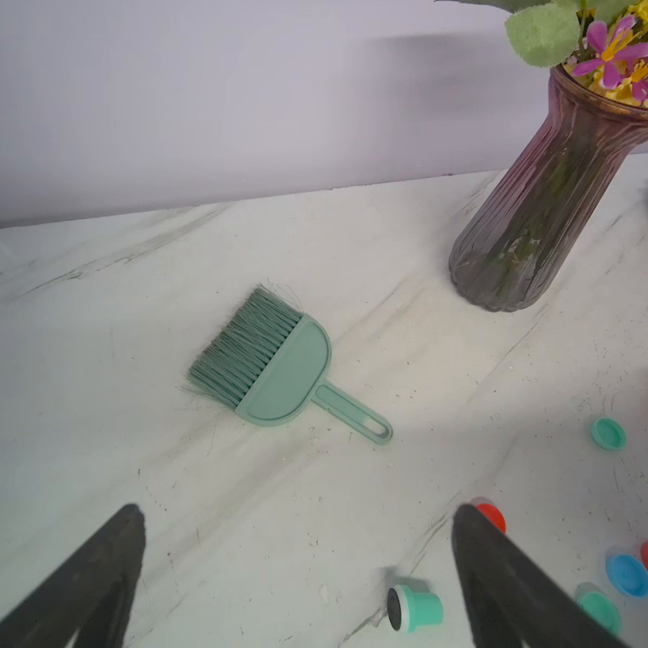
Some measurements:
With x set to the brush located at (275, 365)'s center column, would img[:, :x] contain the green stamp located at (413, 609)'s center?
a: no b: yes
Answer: a: no
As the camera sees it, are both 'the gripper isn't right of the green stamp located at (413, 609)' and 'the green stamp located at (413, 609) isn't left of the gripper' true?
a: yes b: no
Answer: a: yes
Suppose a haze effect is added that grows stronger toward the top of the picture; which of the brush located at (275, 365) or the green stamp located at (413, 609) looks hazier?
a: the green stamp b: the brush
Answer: b: the brush
